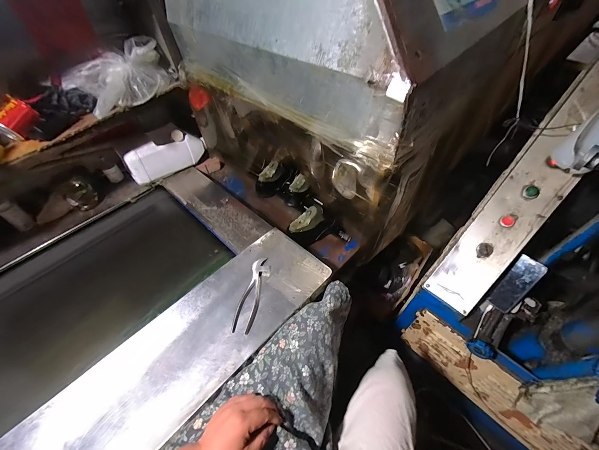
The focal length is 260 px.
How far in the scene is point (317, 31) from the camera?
440 millimetres

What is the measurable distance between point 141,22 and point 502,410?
1679mm

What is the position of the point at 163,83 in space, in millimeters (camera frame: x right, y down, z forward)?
(-414, -431, 793)

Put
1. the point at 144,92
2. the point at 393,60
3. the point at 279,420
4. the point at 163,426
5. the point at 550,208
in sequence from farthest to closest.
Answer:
the point at 144,92, the point at 550,208, the point at 163,426, the point at 279,420, the point at 393,60

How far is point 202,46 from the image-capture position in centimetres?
68.6

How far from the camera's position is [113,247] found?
0.790 metres

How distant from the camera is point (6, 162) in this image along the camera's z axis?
0.611m

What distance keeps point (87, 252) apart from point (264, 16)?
0.808 m

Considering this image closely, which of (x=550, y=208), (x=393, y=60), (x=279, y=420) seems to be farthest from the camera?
(x=550, y=208)

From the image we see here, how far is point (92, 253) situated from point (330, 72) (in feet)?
2.748

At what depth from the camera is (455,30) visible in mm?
427

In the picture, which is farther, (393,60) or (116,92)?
(116,92)

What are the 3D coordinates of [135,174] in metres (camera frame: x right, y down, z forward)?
(-0.556, -0.172, 0.882)

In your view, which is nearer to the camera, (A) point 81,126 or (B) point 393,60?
(B) point 393,60

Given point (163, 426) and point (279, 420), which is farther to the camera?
point (163, 426)

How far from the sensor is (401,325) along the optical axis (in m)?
0.963

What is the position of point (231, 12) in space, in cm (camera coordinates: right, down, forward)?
(-14.4, -45.2, 55.3)

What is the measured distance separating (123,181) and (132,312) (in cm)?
52.6

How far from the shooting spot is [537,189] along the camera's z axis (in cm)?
65.0

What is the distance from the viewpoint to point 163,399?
50.3cm

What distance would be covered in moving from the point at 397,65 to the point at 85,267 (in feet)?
2.900

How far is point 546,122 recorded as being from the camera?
2.252 feet

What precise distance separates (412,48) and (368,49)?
2.50 inches
